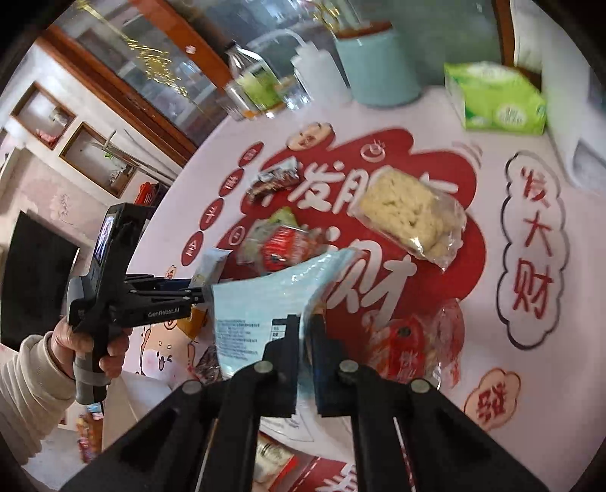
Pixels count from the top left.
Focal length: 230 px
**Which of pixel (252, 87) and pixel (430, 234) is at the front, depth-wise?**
That would be pixel (430, 234).

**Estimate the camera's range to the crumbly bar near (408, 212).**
That's 177 mm.

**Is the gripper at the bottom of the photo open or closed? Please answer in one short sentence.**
The gripper appears to be nearly closed, with its jaws close together.

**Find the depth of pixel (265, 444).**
Maybe 160 mm.

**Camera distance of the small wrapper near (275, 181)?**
302 mm.

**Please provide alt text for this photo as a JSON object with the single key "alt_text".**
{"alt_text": "A black gripper reaches towards packaged items on a table with a decorated cover, while a hand at the left holds another handheld gripper."}

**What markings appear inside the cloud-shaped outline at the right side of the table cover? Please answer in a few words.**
Red Chinese characters, written vertically

